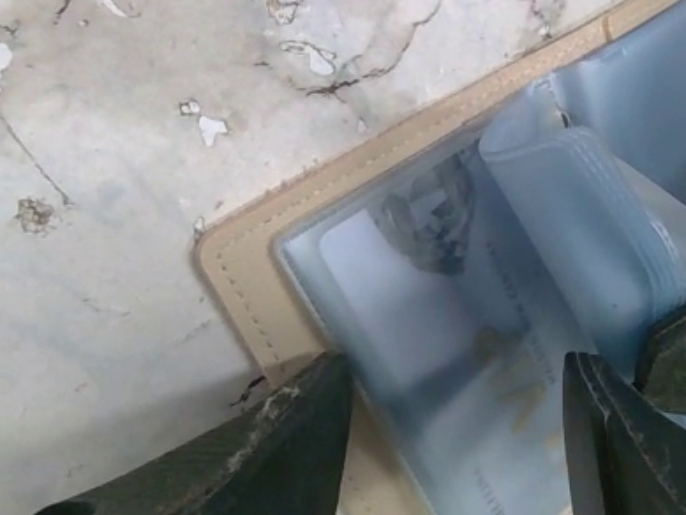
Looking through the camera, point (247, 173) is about fourteen centimetres away.
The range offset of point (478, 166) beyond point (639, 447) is seven centimetres.
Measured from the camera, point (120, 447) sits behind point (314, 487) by three centimetres.
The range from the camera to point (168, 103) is fourteen centimetres.
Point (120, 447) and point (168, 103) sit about six centimetres from each other.
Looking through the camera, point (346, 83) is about fifteen centimetres away.
